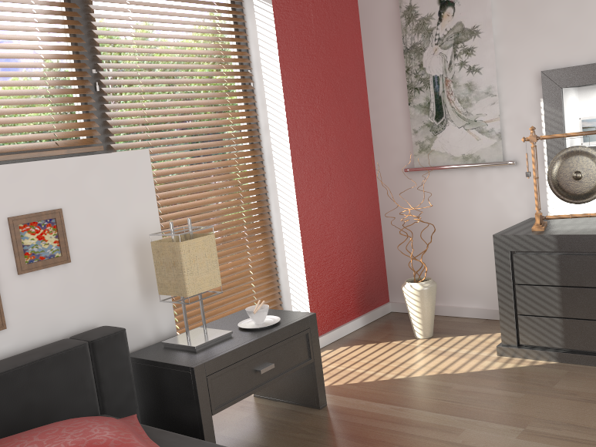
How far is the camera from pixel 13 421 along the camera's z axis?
7.17ft

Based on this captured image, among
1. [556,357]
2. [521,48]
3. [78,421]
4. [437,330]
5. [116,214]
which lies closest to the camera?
[78,421]

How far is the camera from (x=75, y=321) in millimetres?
2569

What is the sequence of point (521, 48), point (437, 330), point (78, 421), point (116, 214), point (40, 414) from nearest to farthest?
point (78, 421) < point (40, 414) < point (116, 214) < point (521, 48) < point (437, 330)

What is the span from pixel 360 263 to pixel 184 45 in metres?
1.65

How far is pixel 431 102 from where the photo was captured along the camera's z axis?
395cm

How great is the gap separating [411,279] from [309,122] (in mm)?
1045

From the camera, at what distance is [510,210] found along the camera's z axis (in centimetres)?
376

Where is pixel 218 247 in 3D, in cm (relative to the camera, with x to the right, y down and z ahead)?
(-40, 12, 351)

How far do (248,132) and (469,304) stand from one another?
1649mm

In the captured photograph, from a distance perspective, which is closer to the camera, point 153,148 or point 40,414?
point 40,414

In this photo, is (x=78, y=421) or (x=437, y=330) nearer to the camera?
(x=78, y=421)

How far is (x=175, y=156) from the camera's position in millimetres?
3291

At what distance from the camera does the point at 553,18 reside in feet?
11.3

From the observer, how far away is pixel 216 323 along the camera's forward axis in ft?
9.79

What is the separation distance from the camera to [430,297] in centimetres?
368

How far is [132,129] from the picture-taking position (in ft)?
10.2

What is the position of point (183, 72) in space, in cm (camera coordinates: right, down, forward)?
(-55, -73, 336)

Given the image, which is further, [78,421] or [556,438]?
[556,438]

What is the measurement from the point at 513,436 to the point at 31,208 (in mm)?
1919

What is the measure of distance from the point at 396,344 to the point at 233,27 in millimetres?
1899

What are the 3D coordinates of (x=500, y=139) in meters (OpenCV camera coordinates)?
(1.11, -0.46, 3.72)

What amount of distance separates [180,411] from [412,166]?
2213mm
